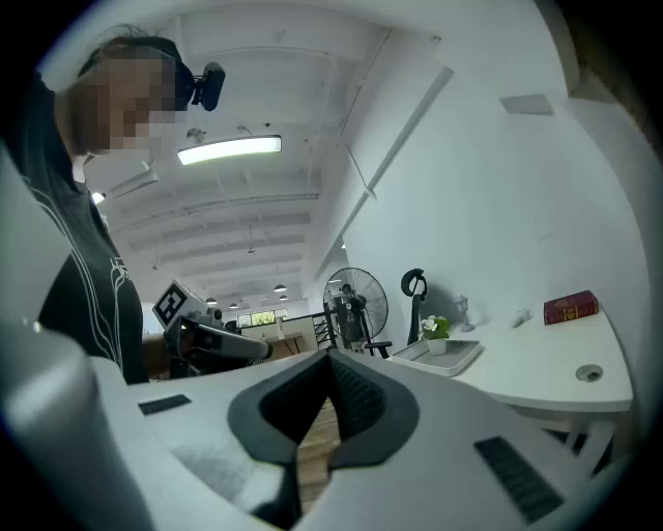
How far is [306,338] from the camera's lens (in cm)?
257.4

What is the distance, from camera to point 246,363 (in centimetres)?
18.1

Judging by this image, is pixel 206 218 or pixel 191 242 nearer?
pixel 206 218

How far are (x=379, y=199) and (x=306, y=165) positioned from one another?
174.4cm

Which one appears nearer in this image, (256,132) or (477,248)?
(477,248)

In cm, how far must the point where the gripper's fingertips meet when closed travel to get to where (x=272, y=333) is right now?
266.0

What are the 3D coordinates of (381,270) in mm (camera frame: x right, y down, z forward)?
(516, 29, 1578)

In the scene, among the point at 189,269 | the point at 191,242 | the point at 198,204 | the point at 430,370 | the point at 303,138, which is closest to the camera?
the point at 430,370

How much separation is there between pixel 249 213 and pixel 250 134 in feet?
6.04

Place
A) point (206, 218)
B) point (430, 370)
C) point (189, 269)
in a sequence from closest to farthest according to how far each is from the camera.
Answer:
point (430, 370)
point (206, 218)
point (189, 269)

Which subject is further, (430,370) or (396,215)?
(396,215)

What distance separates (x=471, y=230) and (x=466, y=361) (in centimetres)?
69.2

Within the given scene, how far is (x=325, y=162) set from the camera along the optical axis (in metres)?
2.39

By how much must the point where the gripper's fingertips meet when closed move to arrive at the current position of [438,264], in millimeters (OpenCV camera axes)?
(720, -69, 822)

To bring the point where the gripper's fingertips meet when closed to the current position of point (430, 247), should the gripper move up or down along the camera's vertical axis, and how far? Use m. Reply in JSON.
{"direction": "up", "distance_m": 0.192}

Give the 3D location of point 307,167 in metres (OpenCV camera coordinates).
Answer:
(-0.440, -1.771, 2.481)

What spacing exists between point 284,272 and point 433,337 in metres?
5.08

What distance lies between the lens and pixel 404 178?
1076 mm

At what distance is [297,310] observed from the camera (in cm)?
481.3

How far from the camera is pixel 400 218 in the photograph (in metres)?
1.21

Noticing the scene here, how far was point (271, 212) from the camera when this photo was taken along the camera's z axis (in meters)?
3.31

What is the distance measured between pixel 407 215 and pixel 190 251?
5.12m

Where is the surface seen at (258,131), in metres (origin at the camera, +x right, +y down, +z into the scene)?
(-0.957, -1.775, 1.545)

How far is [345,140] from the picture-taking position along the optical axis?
169.0 cm

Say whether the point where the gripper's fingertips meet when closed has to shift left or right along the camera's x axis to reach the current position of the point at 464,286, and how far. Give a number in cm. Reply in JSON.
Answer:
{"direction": "right", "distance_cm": 79.0}

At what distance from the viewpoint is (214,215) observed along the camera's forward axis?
2780mm

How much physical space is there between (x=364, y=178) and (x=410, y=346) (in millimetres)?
1571
